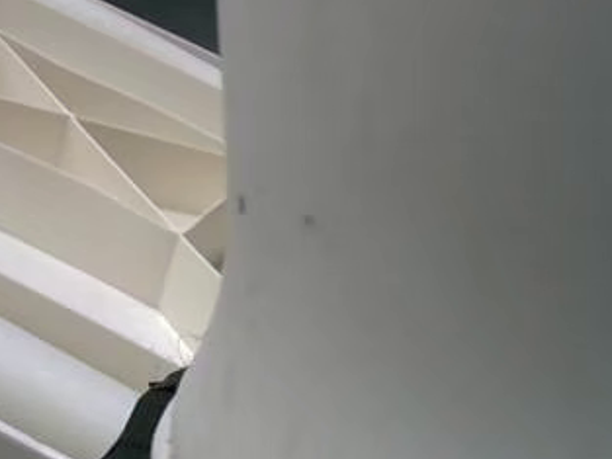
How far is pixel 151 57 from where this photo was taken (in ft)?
1.601

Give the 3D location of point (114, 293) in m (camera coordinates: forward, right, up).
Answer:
(0.302, -0.069, -0.024)

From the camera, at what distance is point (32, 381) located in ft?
0.718

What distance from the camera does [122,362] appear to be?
9.49 inches

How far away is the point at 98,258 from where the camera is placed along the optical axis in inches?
12.20

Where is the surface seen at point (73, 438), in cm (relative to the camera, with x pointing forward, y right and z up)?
(20.8, -5.8, -5.3)

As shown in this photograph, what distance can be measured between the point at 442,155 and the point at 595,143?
10 mm

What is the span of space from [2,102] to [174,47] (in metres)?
0.178

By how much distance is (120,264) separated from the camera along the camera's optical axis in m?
0.307

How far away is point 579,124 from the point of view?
5.1cm

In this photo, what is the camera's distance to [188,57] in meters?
0.509

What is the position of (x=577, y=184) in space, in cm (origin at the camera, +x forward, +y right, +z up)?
(5.2, 1.8, 0.3)

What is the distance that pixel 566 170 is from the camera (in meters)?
0.051

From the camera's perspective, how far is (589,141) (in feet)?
0.167
